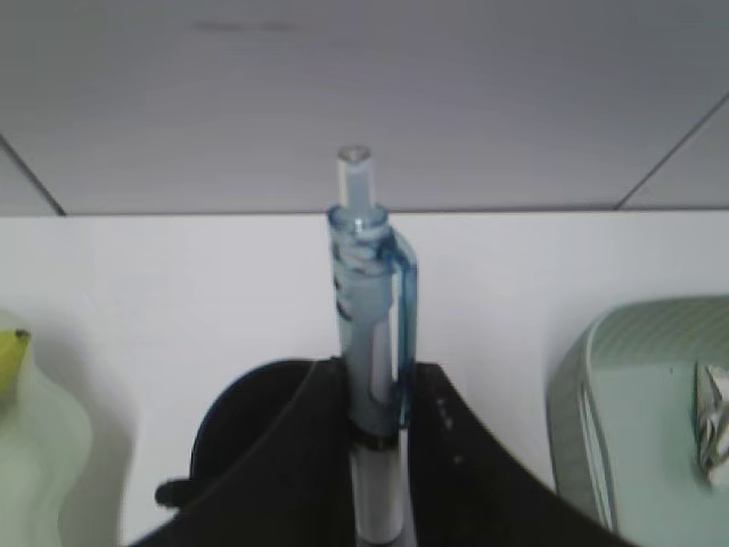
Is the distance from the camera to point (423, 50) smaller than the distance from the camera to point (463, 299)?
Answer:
Yes.
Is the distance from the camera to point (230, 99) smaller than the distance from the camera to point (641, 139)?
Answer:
Yes.
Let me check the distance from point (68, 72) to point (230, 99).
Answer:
Best guess: 7.2 centimeters.
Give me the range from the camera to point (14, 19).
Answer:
Roughly 23.1 centimeters from the viewpoint.
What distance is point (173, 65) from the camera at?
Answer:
Approximately 25.9 centimeters.
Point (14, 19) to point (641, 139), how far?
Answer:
Approximately 32.6 centimeters.
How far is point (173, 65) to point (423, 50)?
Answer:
About 11.5 centimeters, straight-line.
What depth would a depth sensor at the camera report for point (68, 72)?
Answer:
Maybe 25.9 centimeters.
